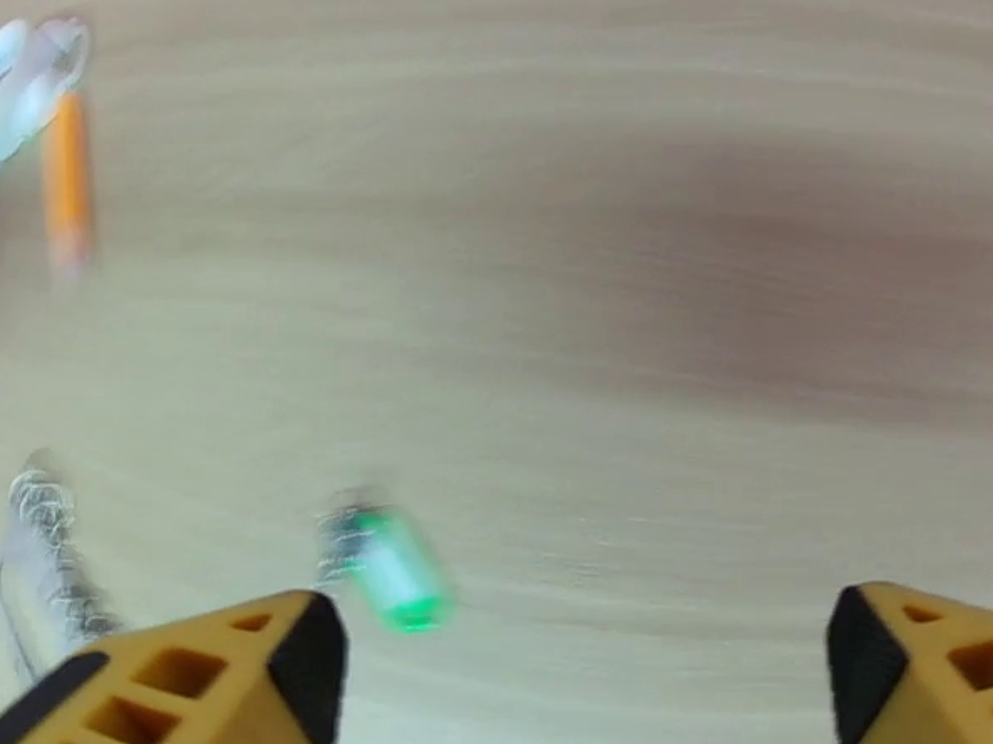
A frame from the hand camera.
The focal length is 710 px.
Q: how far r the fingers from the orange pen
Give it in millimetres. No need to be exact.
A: About 345mm
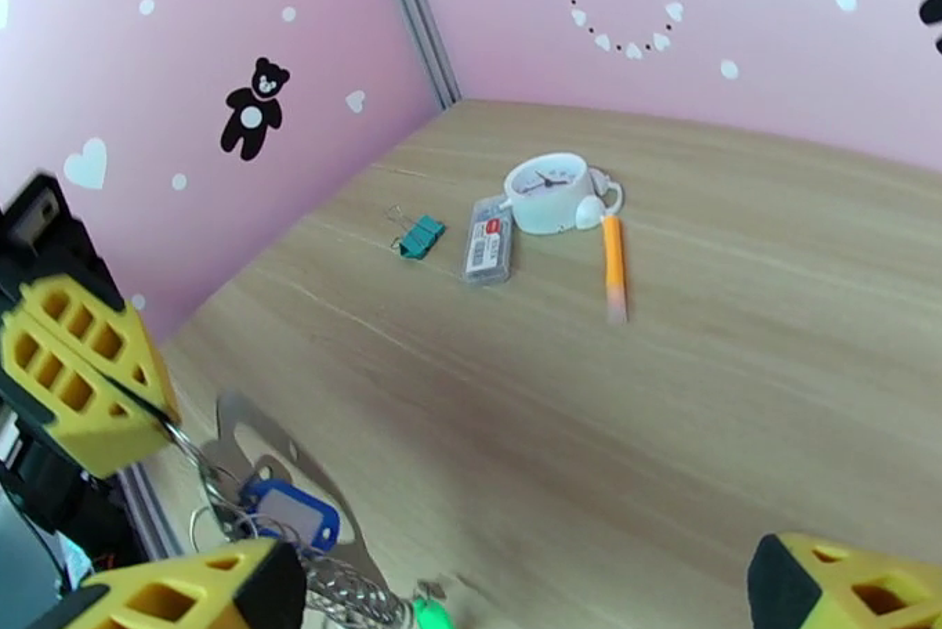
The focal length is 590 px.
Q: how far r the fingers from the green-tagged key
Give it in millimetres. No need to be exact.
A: About 245mm
